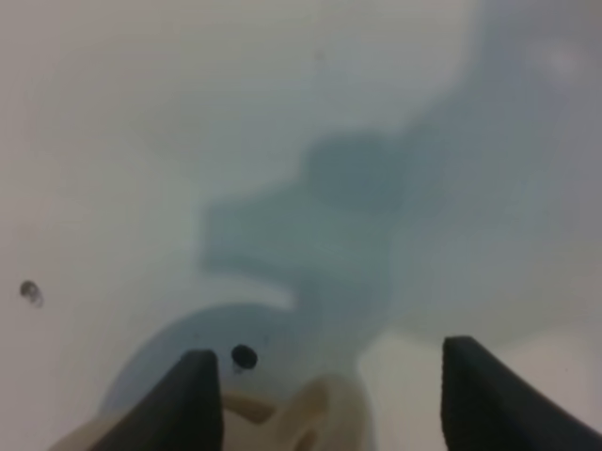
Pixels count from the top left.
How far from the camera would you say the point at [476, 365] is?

It's roughly 101mm from the lens.

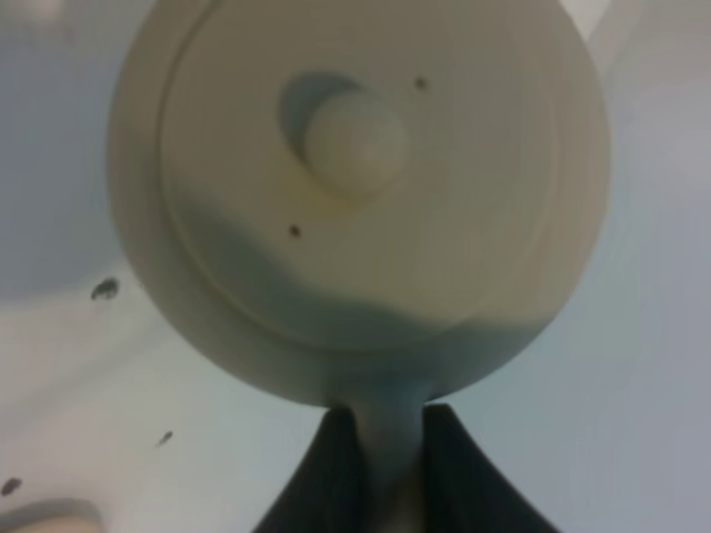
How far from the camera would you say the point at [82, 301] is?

It's roughly 229mm from the lens.

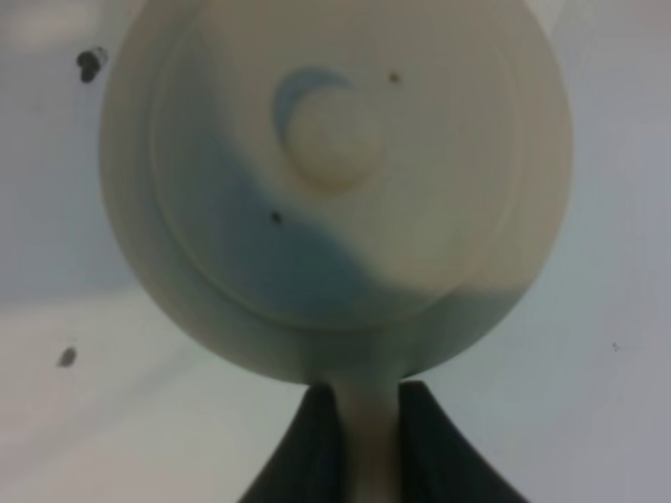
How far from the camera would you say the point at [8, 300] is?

It's roughly 186mm from the lens.

